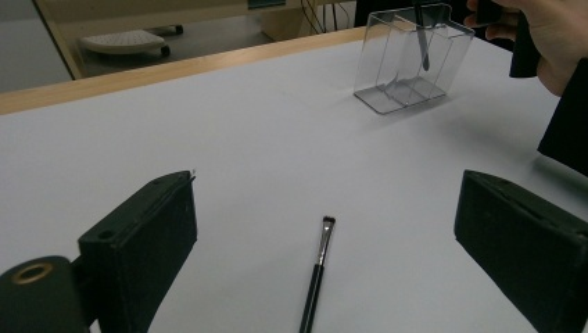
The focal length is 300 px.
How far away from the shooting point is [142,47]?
5.399 feet

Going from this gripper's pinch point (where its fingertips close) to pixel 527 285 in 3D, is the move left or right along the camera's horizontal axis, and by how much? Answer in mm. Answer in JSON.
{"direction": "right", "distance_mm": 45}

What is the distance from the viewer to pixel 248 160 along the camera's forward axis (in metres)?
0.298

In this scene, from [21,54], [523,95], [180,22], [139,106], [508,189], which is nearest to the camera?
[508,189]

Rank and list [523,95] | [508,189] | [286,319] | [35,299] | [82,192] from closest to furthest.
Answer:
[35,299] < [508,189] < [286,319] < [82,192] < [523,95]

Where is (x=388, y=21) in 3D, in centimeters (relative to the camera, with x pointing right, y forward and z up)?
(11.0, 34.9, 16.9)

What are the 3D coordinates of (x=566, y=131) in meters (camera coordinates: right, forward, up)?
(0.247, 0.271, 0.032)

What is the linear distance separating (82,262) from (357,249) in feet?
0.655

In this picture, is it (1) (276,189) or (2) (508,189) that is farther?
(1) (276,189)

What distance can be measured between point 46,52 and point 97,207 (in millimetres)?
1253

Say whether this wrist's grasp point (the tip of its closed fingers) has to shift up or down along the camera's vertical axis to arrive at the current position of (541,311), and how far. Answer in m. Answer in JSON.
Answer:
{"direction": "down", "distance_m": 0.025}

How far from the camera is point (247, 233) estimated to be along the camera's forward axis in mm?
237

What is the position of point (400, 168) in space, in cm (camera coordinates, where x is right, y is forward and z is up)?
(10.6, 30.1, -0.2)

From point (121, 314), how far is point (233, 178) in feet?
0.719

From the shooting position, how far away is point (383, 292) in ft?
0.685

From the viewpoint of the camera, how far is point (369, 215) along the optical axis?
25.7 cm

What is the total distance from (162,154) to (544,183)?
1.248ft

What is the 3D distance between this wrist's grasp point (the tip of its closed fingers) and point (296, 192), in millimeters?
159

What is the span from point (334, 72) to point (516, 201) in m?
0.399

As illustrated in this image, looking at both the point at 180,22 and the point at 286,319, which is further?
the point at 180,22

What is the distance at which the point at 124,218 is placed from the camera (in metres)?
0.067

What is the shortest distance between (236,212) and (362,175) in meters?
0.125

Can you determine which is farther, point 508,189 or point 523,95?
point 523,95

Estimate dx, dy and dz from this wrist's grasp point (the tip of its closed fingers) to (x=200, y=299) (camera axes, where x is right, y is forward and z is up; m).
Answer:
(-0.072, 0.085, -0.080)

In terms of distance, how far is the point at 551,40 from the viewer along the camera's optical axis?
0.262 meters

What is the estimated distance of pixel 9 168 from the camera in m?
0.271

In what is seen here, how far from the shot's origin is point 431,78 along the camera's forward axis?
371 millimetres
